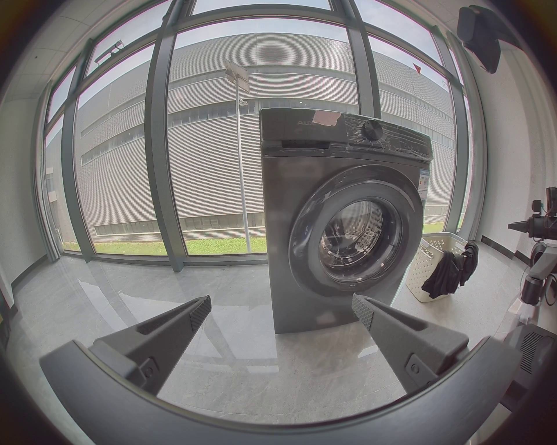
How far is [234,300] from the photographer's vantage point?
2.592ft

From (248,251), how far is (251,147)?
0.772 m

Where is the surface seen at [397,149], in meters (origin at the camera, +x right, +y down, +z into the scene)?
(0.345, -0.210, 0.339)

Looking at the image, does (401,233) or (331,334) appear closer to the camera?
(401,233)

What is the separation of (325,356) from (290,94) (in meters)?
1.447

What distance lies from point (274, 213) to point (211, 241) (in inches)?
36.70

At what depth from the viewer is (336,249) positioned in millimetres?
530

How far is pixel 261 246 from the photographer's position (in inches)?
46.34

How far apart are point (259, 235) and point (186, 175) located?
70.5cm

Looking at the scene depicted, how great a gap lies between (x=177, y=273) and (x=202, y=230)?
15.75 inches

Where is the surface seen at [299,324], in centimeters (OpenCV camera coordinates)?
(8.9, 43.2, 55.5)

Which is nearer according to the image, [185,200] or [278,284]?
[278,284]

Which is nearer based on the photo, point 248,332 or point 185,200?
point 248,332

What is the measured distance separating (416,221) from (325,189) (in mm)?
352

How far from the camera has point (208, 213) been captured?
1.060 m

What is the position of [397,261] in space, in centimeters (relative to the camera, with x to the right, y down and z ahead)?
(42.9, 14.2, 44.7)

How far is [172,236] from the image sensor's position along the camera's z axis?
0.968 meters

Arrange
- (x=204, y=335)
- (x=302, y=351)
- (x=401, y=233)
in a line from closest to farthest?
(x=401, y=233), (x=302, y=351), (x=204, y=335)

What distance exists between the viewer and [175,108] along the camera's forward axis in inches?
30.79

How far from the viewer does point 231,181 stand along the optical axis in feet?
3.276

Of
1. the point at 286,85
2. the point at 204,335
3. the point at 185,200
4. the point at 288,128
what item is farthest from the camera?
the point at 185,200

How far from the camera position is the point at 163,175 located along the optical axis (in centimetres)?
86.7

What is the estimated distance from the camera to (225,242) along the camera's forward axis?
3.778 feet
